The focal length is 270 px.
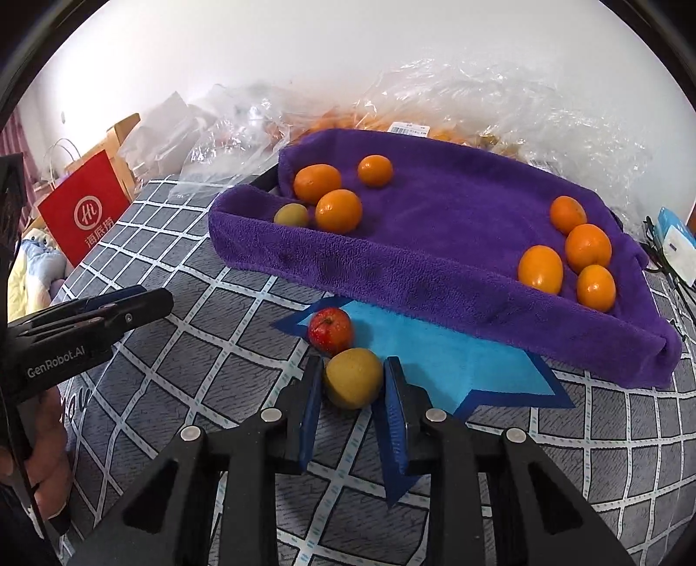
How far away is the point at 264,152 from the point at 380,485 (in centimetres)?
33.1

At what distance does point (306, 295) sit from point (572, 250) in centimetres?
19.5

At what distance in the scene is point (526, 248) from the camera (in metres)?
0.17

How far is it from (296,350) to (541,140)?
380mm

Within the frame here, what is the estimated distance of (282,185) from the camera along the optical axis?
0.692ft

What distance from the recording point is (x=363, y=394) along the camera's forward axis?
10.5 cm

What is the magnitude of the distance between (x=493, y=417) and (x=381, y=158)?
219 mm

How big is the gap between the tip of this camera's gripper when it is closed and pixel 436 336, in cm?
4.7

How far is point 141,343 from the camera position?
0.441ft

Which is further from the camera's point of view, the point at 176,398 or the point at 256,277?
the point at 256,277

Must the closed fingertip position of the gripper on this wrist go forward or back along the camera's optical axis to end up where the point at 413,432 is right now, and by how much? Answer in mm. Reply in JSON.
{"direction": "back", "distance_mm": 57}

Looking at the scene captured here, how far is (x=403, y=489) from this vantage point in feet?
0.29

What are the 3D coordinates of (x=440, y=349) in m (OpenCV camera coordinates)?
(0.046, 0.028, 0.133)

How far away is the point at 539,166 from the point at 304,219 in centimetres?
27.8

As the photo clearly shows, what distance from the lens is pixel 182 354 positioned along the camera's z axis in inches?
5.19

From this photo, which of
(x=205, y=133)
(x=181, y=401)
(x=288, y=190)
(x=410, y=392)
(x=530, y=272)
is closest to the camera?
(x=410, y=392)

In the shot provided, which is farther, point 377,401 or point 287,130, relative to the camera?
point 287,130

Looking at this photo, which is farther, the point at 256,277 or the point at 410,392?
the point at 256,277

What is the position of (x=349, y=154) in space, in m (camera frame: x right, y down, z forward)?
(-0.004, -0.155, 0.266)

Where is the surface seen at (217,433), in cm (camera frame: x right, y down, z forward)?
(-4.3, 4.4, 6.9)

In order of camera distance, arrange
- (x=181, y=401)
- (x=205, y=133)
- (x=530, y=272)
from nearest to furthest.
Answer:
(x=181, y=401)
(x=530, y=272)
(x=205, y=133)

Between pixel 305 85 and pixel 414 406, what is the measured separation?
0.52 meters

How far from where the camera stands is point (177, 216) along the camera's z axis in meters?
0.23

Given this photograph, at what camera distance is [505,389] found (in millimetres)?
115

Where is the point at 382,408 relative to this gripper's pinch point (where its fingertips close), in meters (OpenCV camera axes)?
(0.012, 0.015, -0.015)

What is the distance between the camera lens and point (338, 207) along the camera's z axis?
171 millimetres

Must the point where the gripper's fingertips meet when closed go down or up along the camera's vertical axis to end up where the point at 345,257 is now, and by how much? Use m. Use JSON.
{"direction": "up", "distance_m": 0.056}
